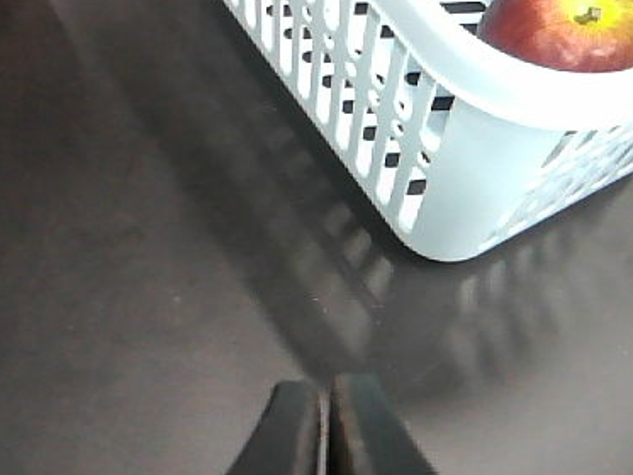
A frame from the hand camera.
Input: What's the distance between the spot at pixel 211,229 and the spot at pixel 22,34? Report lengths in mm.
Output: 145 millimetres
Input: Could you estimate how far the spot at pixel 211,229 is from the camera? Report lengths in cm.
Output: 36.5 centimetres
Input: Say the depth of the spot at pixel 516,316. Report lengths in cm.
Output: 36.1 centimetres
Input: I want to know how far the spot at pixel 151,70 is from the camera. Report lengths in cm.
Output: 41.1 centimetres
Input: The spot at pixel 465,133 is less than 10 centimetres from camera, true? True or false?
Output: false
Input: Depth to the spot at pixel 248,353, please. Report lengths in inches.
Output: 13.2 inches
